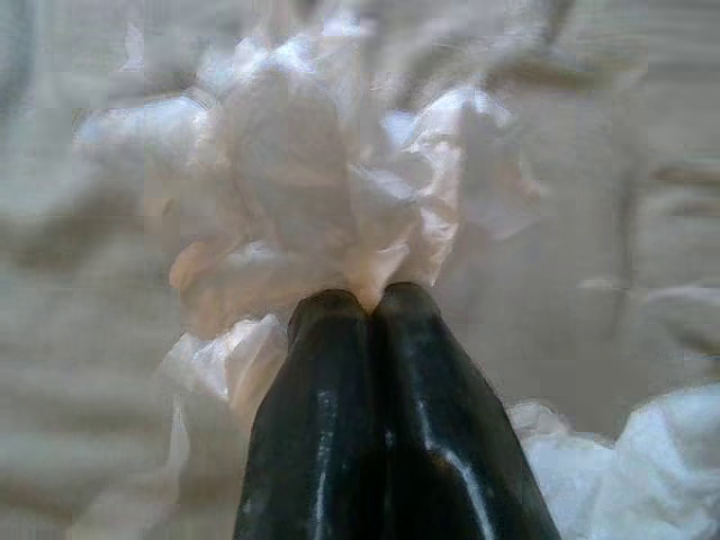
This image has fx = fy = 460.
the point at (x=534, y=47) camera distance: 21.9 centimetres
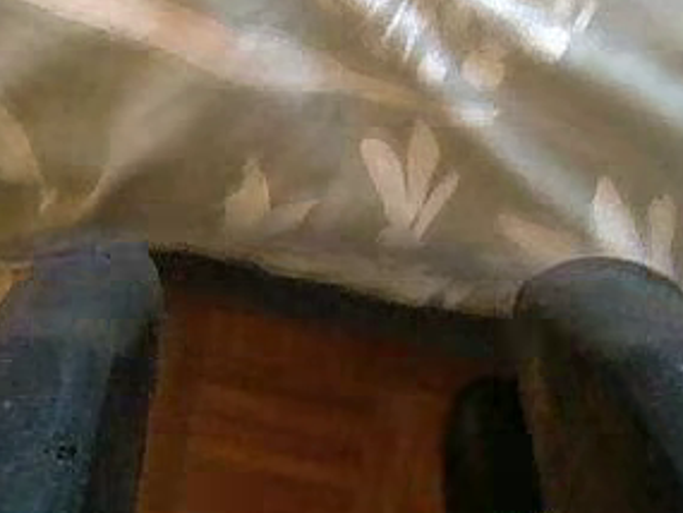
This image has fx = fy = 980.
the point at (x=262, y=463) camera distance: 68.9 centimetres
